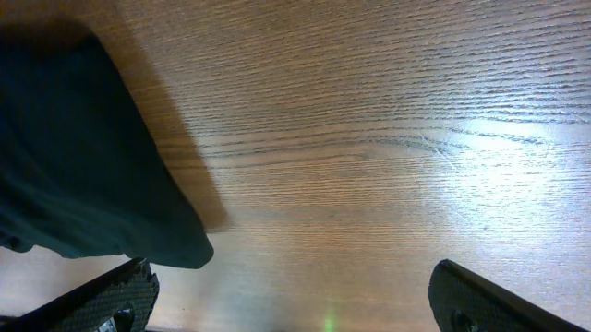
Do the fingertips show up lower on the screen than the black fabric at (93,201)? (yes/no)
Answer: Yes.
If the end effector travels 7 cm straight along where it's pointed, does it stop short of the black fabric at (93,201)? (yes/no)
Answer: Yes.
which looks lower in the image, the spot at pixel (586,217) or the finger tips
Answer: The finger tips.
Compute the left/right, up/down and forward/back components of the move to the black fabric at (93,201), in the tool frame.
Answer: 15.1 cm left, then 4.7 cm down, then 12.0 cm forward.
